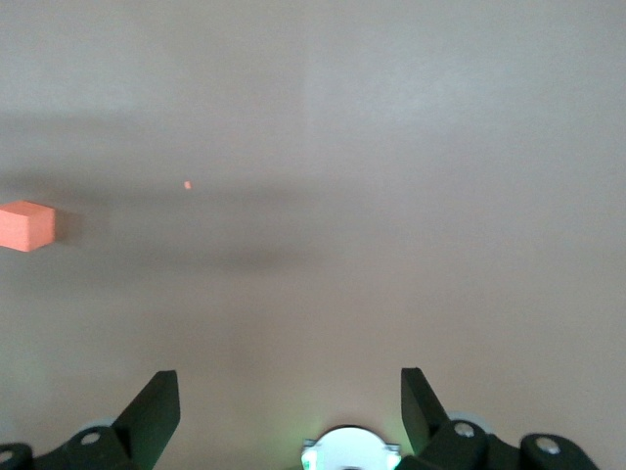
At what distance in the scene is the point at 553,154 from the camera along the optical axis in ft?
1.867

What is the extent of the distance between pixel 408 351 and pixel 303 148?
40.1cm

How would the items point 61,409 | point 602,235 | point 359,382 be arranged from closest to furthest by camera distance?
point 602,235
point 359,382
point 61,409

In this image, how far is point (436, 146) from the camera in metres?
0.579

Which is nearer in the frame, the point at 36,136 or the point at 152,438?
the point at 152,438

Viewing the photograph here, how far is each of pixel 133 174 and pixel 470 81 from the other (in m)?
0.551

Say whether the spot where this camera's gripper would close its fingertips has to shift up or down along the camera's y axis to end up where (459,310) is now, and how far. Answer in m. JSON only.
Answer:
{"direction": "down", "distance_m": 0.069}

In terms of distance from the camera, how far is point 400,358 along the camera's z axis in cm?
68.6

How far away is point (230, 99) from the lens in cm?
58.3

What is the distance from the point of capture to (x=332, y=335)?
2.243 feet

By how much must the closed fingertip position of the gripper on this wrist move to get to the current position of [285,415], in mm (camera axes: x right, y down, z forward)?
(-49, 293, 578)

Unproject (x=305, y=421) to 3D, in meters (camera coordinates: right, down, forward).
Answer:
(-0.019, 0.364, 0.742)

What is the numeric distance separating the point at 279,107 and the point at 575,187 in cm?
47.4

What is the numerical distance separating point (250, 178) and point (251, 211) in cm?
5.5

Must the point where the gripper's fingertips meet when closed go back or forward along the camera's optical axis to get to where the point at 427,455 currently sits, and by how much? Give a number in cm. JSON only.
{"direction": "back", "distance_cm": 7.0}

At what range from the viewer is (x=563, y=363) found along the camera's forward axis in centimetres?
66.4

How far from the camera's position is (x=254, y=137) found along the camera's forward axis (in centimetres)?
59.7

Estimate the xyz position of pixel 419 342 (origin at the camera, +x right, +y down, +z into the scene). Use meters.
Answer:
(0.185, 0.188, 0.674)

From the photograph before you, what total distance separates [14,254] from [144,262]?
0.247 metres

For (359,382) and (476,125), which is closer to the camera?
(476,125)

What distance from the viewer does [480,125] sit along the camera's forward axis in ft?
1.858

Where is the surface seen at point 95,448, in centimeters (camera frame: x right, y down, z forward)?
(-5.8, 5.6, 9.9)

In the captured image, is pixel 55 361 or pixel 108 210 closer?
pixel 108 210

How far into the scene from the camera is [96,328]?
2.359 ft

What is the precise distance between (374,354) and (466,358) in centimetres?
16.4

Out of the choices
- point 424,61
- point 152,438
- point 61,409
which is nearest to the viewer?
point 152,438

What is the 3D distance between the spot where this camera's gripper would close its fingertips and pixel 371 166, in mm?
474
